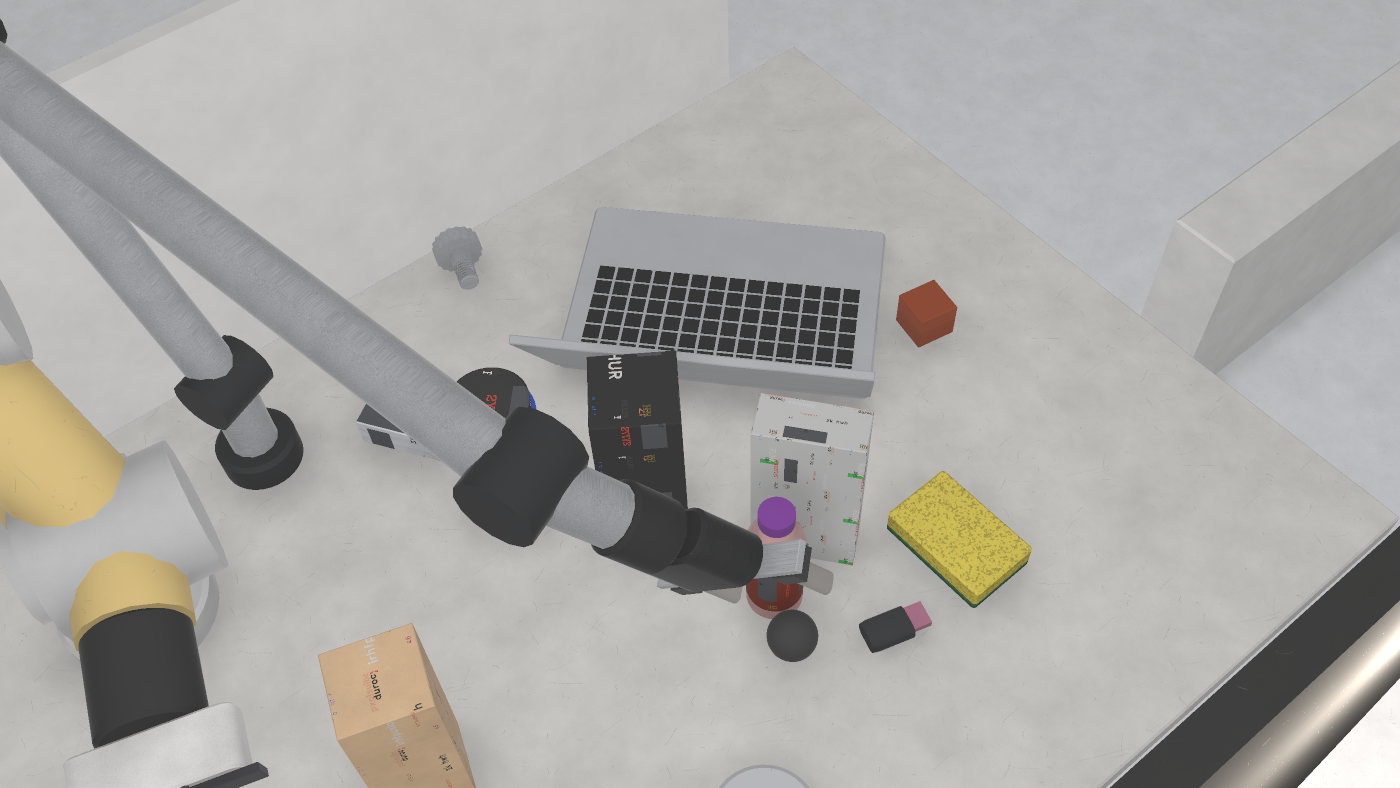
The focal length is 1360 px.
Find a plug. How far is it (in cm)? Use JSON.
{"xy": [894, 626], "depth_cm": 113.3}
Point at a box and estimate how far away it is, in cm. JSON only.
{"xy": [813, 468], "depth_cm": 107.3}
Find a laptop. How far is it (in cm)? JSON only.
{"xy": [727, 301], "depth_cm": 134.6}
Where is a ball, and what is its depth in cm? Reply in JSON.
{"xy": [792, 635], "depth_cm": 110.5}
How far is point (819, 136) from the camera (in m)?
1.496
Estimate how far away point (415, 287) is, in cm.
138.7
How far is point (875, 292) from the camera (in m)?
1.349
